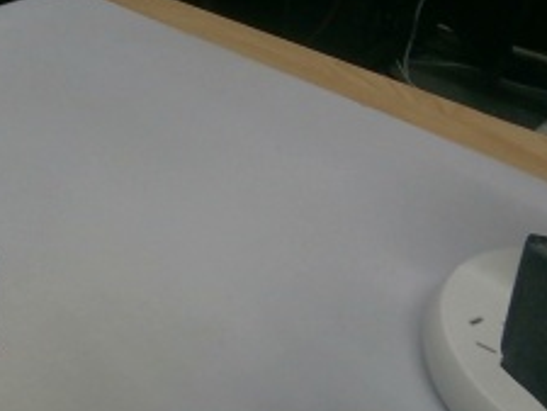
depth at pixel (339, 322): 10.6 inches.
distance from camera to pixel (504, 86): 77.6 inches.
viewer distance to pixel (528, 400): 8.4 inches.
depth of pixel (497, 8): 76.8 inches.
range to pixel (79, 57): 18.4 inches.
camera range to pixel (397, 278): 11.7 inches.
pixel (79, 57)–pixel (339, 322) distance: 13.7 inches.
pixel (453, 76) z distance from camera: 78.3 inches.
